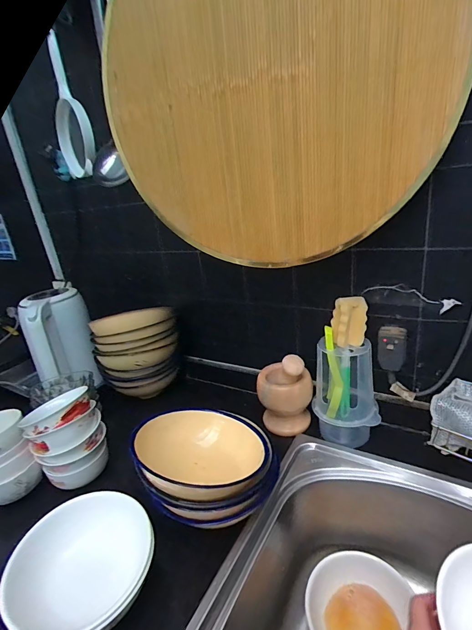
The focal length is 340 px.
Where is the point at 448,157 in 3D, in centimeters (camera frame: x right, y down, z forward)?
(28.4, -21.1, 45.3)

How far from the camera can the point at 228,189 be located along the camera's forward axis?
491 millimetres

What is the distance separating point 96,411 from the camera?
0.583 m

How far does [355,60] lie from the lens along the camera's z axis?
388 millimetres

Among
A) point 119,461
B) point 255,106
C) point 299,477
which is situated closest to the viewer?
point 255,106

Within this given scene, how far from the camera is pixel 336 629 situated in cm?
50.0

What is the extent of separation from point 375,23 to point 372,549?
741 millimetres

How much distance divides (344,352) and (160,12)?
541 mm

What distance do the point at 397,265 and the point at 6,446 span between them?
2.250 ft

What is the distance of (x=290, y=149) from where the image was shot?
44.4 centimetres

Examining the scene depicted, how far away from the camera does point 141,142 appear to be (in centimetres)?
49.5

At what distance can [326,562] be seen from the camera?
556 millimetres

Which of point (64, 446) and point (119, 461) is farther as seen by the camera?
point (119, 461)

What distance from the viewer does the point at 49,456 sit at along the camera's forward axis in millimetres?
534

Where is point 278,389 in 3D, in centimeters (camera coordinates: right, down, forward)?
(7.7, 13.5, 60.8)

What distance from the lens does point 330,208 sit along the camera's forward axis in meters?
0.456

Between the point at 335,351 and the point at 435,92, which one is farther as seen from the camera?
the point at 335,351

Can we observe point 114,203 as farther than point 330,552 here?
Yes

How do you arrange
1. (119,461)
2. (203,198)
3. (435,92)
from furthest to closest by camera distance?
(119,461), (203,198), (435,92)

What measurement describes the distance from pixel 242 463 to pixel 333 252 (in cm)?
35.8

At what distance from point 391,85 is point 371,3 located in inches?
3.27

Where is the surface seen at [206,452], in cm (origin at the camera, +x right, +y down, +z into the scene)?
(-4.6, 21.1, 52.0)

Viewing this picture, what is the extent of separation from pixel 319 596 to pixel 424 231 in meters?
0.582
